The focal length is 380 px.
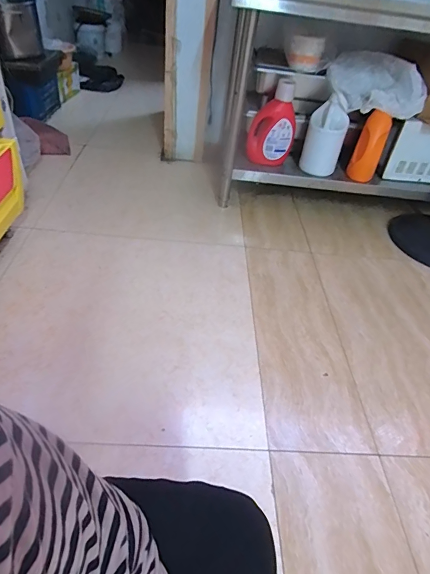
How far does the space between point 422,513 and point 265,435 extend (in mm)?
363

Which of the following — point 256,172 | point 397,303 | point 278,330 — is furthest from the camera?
point 256,172

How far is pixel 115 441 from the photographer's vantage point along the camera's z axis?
83.3cm

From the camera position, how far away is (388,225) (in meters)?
1.710

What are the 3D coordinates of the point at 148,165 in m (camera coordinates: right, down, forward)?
(-0.349, -0.640, 1.979)

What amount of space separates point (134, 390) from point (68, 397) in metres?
0.156

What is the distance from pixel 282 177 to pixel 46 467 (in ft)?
5.186

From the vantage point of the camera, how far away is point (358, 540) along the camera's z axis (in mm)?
752

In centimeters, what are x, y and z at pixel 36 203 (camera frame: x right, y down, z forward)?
(-72.3, -34.0, 152.1)

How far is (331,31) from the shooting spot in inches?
56.70

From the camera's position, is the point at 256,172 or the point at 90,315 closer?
the point at 90,315

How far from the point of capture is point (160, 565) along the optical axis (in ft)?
0.979

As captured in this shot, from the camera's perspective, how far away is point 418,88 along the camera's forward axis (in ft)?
4.749

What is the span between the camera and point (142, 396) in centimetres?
93.2

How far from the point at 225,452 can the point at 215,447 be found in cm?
2.4

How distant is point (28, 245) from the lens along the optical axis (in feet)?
4.384

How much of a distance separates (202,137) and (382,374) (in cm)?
148.0

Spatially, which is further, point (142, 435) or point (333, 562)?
point (142, 435)

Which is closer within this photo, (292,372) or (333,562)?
(333,562)

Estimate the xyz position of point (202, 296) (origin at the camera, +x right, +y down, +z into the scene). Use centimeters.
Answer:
(-4.2, 3.1, 122.8)

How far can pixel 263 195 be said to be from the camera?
1820mm

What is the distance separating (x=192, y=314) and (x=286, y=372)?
33.4 cm

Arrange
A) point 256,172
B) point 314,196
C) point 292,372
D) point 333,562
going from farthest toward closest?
point 314,196
point 256,172
point 292,372
point 333,562
